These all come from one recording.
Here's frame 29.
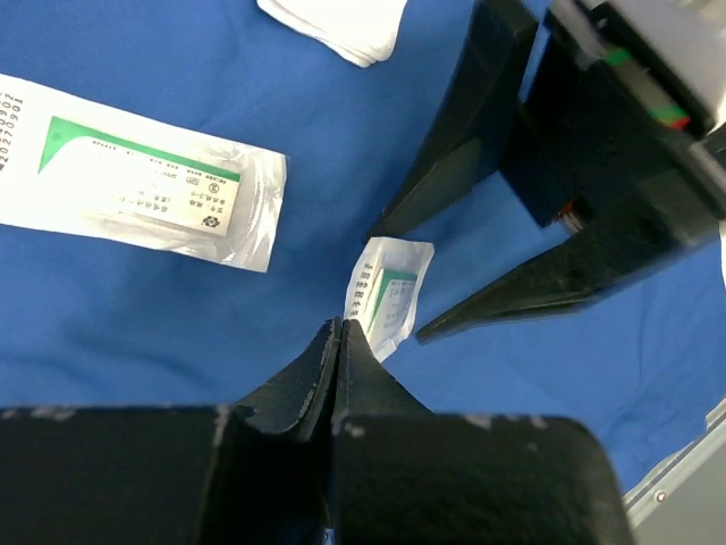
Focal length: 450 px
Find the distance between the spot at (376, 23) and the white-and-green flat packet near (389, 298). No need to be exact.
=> My estimate is 14 cm.
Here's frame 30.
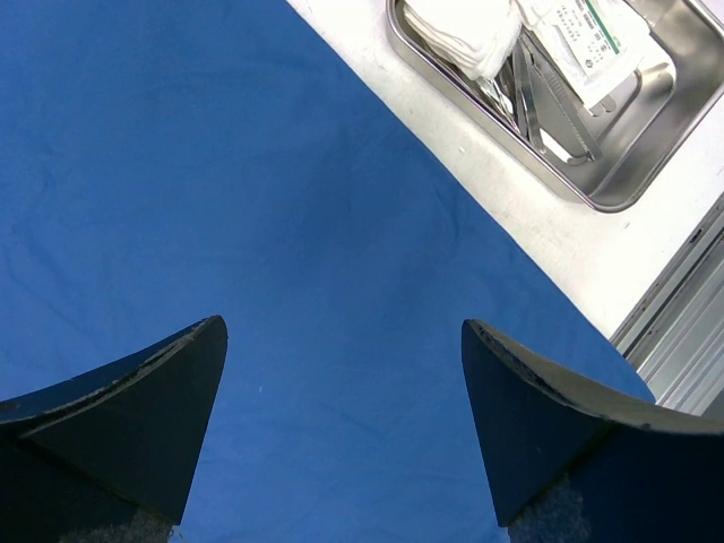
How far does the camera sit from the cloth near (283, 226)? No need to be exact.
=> It's 35 cm away.
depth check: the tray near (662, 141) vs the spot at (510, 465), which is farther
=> The tray near (662, 141) is deeper.
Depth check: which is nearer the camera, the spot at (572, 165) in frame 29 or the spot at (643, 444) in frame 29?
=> The spot at (572, 165) in frame 29, it seems.
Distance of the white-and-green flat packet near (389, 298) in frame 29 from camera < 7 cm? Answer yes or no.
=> No.
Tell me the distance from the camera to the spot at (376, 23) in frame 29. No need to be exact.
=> Somewhere near 21 cm.
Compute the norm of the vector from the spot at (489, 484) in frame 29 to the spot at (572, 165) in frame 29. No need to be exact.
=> Roughly 16 cm.
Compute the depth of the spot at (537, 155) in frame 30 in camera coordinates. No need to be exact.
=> It's about 32 cm away.
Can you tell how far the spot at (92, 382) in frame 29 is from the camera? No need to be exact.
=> 21 cm, roughly.
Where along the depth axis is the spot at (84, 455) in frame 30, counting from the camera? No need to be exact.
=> About 7 cm.
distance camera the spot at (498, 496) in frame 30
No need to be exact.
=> The camera is 11 cm from the spot at (498, 496) in frame 30.
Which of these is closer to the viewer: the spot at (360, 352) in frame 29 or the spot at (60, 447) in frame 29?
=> That would be the spot at (60, 447) in frame 29.
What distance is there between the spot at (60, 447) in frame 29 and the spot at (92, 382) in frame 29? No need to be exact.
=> About 22 cm.
